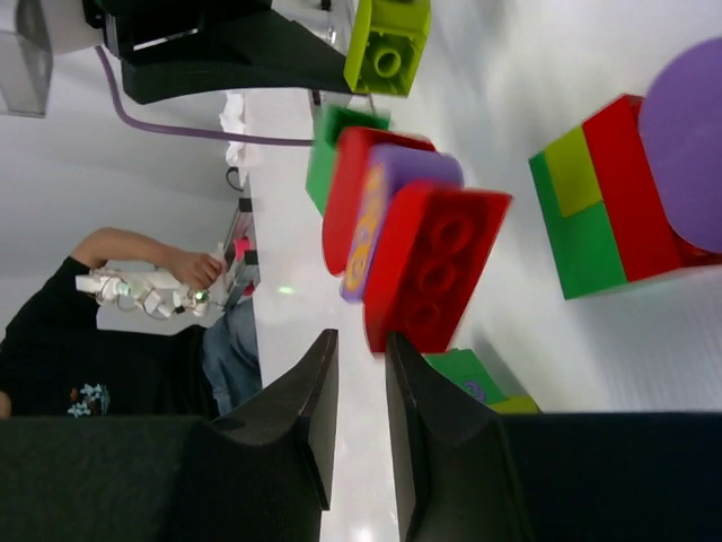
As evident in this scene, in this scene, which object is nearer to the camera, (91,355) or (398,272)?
(398,272)

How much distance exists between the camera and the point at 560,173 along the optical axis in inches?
7.01

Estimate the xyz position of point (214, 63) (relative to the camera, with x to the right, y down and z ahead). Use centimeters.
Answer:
(-7.4, -10.2, 21.0)

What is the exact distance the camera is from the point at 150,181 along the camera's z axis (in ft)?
4.607

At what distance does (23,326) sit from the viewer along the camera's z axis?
3.349ft

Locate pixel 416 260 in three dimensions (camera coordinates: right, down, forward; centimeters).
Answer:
(1.4, -0.5, 12.9)

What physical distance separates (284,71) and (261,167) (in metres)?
0.581

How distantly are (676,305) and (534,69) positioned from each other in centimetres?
13.4

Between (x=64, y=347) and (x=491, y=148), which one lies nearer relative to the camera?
(x=491, y=148)

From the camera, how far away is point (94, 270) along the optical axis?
104.7 cm

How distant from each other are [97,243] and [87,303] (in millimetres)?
148

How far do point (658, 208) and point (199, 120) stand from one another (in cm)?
124.4

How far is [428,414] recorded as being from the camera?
0.079 metres

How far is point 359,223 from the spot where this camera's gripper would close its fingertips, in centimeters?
4.0

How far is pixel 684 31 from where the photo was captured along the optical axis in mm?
161

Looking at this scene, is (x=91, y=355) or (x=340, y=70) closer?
(x=340, y=70)

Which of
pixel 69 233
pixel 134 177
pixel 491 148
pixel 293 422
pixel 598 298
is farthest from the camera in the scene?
pixel 69 233

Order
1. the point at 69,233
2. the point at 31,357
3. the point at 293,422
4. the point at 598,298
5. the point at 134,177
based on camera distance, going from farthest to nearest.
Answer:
the point at 69,233 → the point at 134,177 → the point at 31,357 → the point at 598,298 → the point at 293,422

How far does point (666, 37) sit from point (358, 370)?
0.350m

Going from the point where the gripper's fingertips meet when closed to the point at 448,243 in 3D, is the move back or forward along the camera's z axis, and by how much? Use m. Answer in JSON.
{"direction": "back", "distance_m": 0.020}

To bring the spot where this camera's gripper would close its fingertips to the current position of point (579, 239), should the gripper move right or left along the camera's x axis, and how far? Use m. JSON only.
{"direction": "right", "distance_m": 0.084}

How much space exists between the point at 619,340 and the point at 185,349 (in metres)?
1.105

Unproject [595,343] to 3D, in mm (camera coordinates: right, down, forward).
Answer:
(103, 31, 202)

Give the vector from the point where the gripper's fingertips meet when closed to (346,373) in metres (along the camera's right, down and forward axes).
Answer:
(-0.021, 0.079, 0.314)

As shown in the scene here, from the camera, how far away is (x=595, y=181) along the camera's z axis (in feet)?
0.537

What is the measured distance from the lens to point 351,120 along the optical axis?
0.197 meters

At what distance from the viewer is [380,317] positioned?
14.0 centimetres
